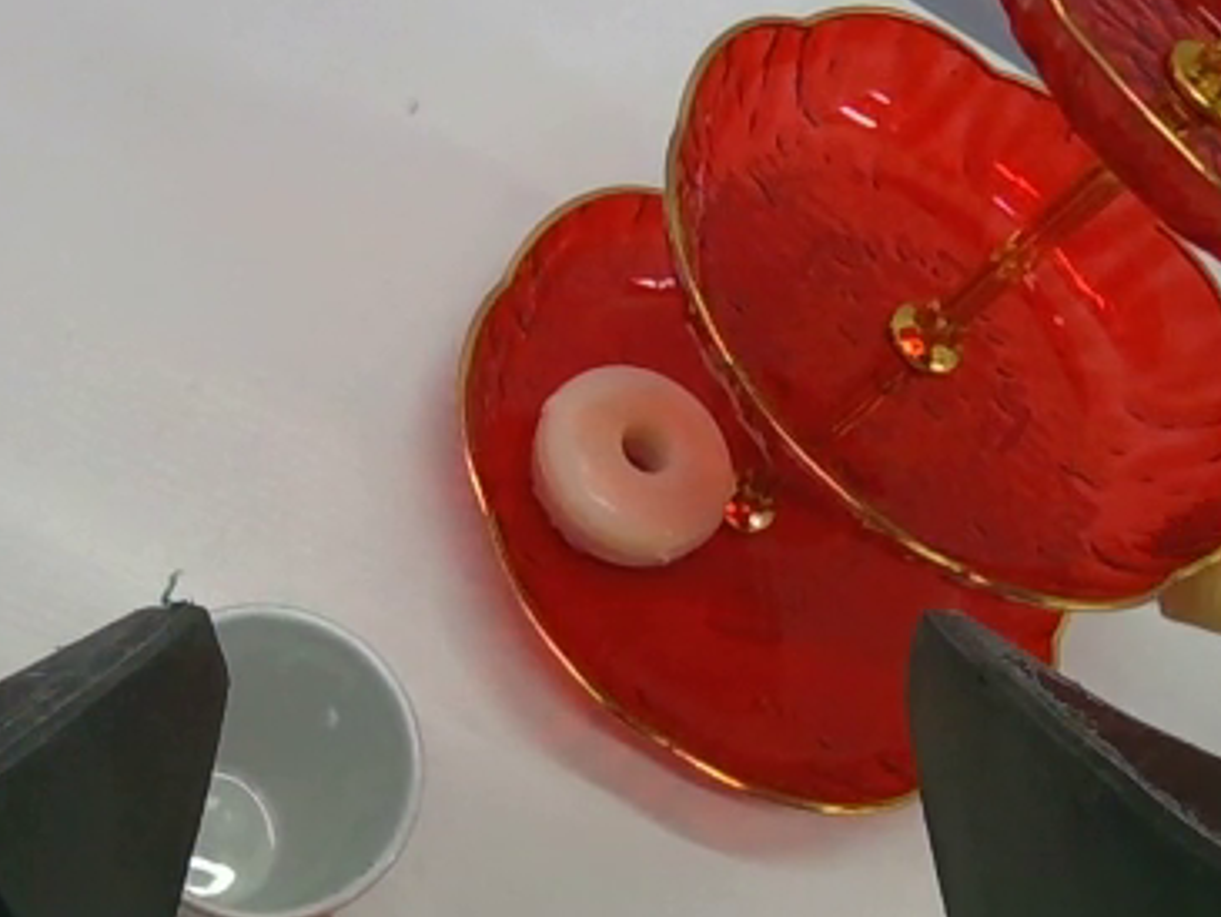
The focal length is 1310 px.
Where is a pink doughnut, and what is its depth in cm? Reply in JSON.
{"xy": [630, 460], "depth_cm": 43.8}
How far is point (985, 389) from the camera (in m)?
0.385
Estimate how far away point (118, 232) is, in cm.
41.7
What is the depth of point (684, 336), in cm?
47.0
